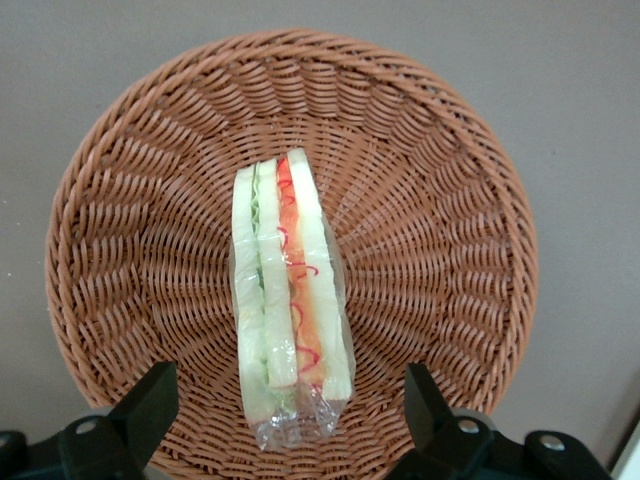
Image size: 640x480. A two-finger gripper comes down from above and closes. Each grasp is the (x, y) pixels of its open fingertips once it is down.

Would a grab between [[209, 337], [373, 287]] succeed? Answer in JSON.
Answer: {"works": true}

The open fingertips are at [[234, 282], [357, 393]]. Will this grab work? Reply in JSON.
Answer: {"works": false, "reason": "slips"}

